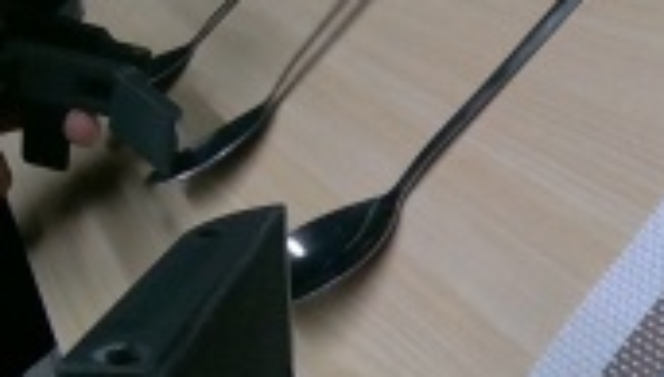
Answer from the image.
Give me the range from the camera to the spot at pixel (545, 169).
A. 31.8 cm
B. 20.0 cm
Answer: B
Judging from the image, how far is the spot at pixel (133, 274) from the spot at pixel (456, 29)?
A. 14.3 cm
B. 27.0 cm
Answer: A
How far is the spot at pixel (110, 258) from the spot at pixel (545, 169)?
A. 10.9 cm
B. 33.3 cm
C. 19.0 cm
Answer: C
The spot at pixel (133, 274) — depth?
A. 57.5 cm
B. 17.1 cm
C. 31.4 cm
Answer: C
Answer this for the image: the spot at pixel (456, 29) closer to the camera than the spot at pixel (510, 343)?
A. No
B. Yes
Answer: A
